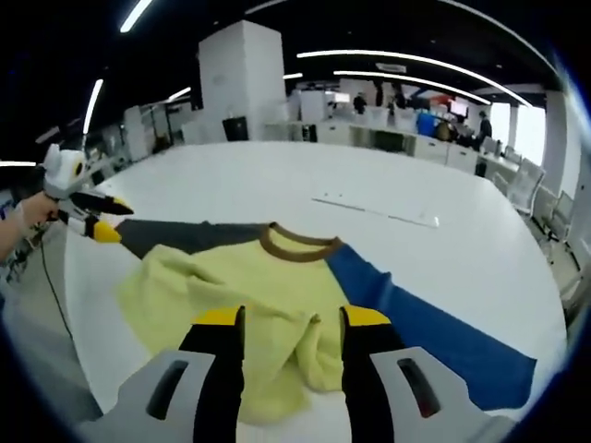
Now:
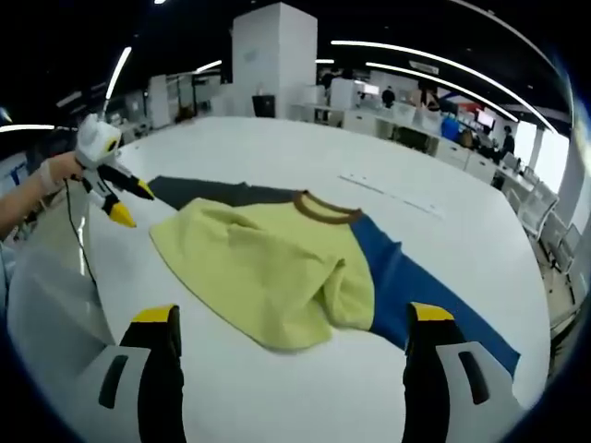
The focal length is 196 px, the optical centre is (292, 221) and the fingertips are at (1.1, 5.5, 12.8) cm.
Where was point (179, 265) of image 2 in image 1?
[142, 326]
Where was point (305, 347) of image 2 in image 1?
[278, 420]
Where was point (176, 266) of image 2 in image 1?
[140, 327]
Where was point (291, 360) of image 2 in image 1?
[265, 434]
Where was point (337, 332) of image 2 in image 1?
[317, 397]
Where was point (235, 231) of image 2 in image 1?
[193, 285]
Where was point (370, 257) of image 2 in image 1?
[355, 299]
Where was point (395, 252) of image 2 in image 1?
[385, 285]
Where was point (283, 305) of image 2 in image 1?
[251, 377]
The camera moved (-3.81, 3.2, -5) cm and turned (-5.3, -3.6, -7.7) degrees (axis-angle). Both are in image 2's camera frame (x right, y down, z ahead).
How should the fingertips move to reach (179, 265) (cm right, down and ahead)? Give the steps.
In image 1: (142, 326)
Lens distortion: too large to triangulate
Estimated depth ≈ 25.1 cm
Right of the camera ≈ -16.6 cm
Down from the camera ≈ 6.4 cm
Offset = (right, down, depth) - fingertips = (-16.6, 6.4, 25.1) - (1.1, 5.5, 12.8) = (-17.7, 0.9, 12.3) cm
Between the fingers? no
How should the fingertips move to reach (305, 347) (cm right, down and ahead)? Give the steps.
In image 1: (278, 420)
Lens distortion: too large to triangulate
Estimated depth ≈ 17.4 cm
Right of the camera ≈ 1.4 cm
Down from the camera ≈ 13.1 cm
Offset = (right, down, depth) - fingertips = (1.4, 13.1, 17.4) - (1.1, 5.5, 12.8) = (0.3, 7.6, 4.6) cm
Between the fingers? no
